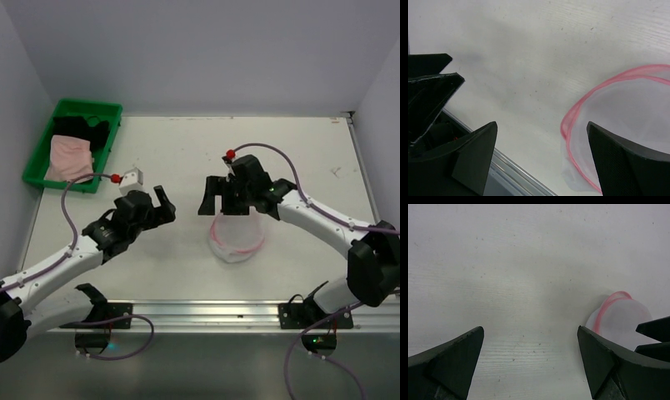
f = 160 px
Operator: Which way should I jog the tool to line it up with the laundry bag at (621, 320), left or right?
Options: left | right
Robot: right
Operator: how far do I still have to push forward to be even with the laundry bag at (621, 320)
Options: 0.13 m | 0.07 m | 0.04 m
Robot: 0.13 m
